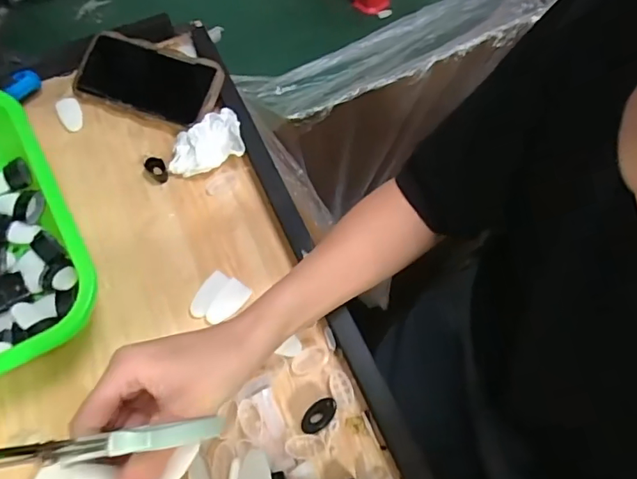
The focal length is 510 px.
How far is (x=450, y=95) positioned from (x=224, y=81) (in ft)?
1.218

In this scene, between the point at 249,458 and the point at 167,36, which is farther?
the point at 167,36

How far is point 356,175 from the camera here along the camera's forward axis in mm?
827

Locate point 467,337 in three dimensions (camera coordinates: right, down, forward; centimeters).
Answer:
(14.4, 9.5, 49.3)

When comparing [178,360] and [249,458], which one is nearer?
[178,360]

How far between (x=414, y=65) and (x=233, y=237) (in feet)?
1.251

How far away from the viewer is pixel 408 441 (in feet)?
1.291

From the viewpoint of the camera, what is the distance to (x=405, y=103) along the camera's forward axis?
73.7cm

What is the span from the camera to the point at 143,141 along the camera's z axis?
1.855 ft

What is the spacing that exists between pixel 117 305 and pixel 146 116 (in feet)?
0.723

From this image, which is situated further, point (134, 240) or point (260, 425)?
point (134, 240)

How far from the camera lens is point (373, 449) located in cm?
40.1

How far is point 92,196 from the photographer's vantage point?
538 millimetres

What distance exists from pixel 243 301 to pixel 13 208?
254 mm

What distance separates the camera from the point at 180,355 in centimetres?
30.7

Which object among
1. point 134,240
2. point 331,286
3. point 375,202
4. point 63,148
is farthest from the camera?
point 63,148

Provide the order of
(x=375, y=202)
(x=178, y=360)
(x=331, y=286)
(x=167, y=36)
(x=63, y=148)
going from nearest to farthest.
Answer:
(x=178, y=360) → (x=331, y=286) → (x=375, y=202) → (x=63, y=148) → (x=167, y=36)

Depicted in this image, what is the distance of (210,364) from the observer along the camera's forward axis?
308 millimetres

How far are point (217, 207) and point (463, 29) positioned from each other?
0.523 m

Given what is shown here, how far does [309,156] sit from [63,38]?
4.298 ft

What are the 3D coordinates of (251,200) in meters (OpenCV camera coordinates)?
(-0.068, -0.040, 0.517)

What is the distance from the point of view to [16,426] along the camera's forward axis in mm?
411

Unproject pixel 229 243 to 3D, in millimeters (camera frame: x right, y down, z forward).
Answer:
(-86, 3, 493)
